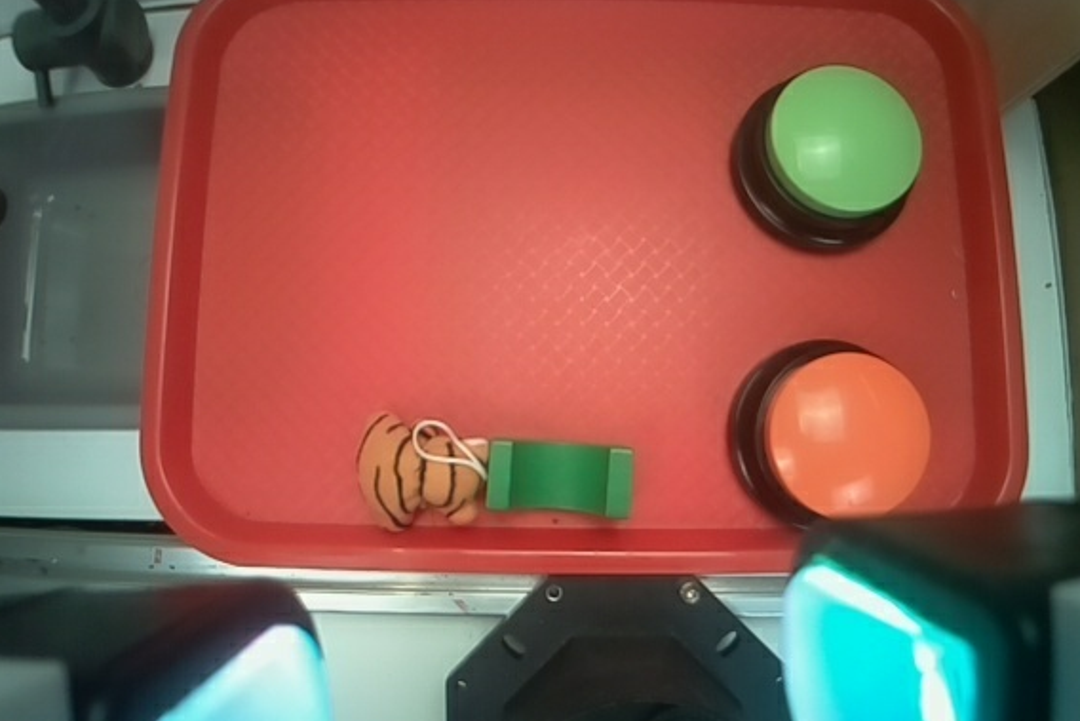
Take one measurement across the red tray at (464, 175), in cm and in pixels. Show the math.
Real size ≈ 40.6 cm
Edges: (153, 262), (1012, 262)
Size in pixels = 1012 - 153 = 859 px
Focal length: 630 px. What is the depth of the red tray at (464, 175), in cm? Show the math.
Depth = focal length · real size / size in pixels = 630 · 40.6 / 859 = 29.8 cm
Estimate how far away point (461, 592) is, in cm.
29.1
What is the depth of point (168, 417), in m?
0.282
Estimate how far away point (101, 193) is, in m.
0.304
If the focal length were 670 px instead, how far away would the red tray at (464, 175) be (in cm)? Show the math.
Depth = focal length · real size / size in pixels = 670 · 40.6 / 859 = 31.7 cm
